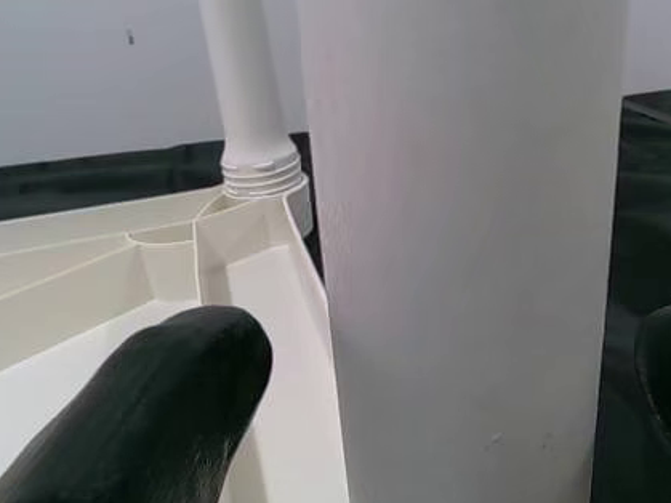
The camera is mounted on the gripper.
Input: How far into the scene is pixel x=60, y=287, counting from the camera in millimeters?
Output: around 345 mm
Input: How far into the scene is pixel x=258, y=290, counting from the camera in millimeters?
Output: around 369 mm
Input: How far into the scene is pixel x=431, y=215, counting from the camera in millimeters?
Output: around 73 mm
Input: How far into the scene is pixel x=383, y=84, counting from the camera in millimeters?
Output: around 71 mm
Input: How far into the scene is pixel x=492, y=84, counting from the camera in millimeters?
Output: around 67 mm
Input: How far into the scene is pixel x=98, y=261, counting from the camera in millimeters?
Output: around 361 mm
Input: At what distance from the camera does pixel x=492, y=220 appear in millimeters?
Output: around 72 mm
